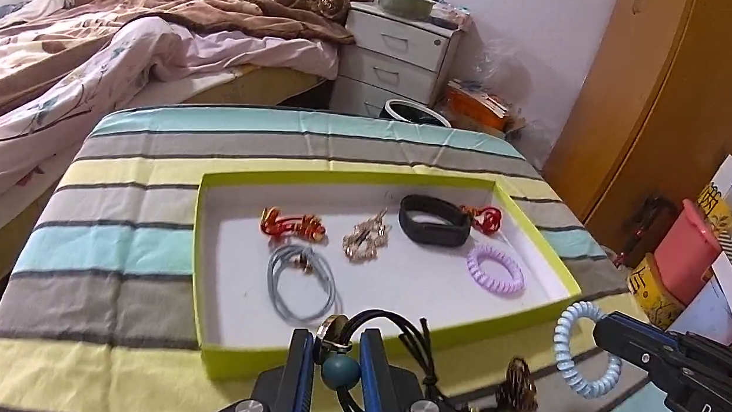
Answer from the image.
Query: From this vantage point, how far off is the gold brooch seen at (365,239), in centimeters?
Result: 27.9 centimeters
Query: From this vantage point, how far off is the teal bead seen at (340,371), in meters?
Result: 0.114 meters
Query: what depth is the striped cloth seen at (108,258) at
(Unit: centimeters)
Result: 21.3 centimeters
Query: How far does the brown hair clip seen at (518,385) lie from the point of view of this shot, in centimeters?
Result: 19.2 centimeters
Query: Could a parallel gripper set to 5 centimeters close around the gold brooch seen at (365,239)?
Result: yes
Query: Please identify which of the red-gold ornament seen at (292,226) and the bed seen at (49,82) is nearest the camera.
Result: the red-gold ornament
